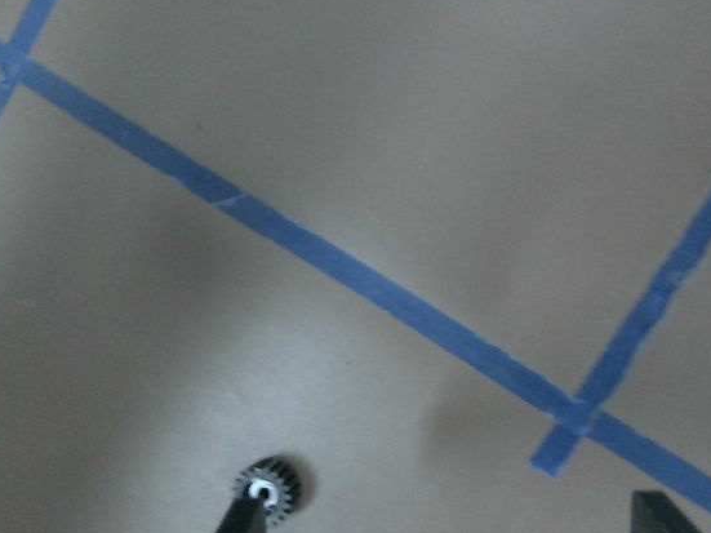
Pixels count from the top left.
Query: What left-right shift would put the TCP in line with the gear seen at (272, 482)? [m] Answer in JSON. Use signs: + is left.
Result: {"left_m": 0.055}
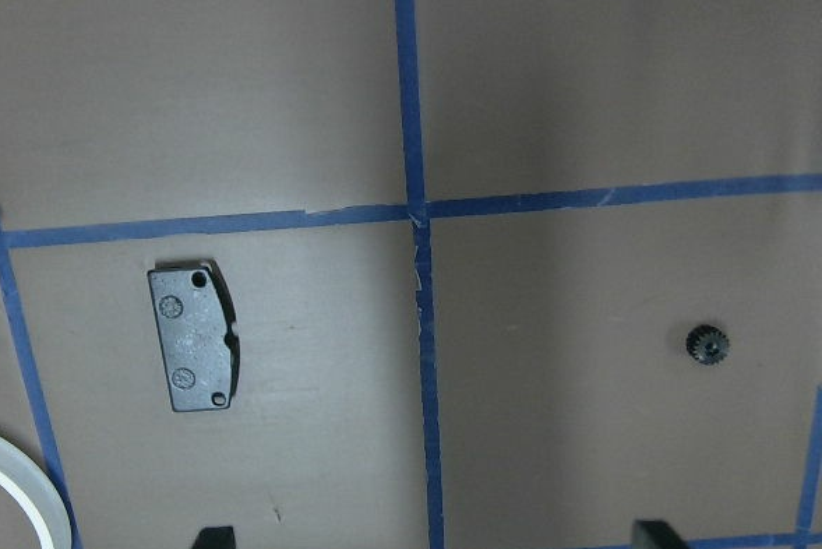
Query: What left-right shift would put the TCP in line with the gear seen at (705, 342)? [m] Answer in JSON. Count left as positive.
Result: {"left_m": -0.175}
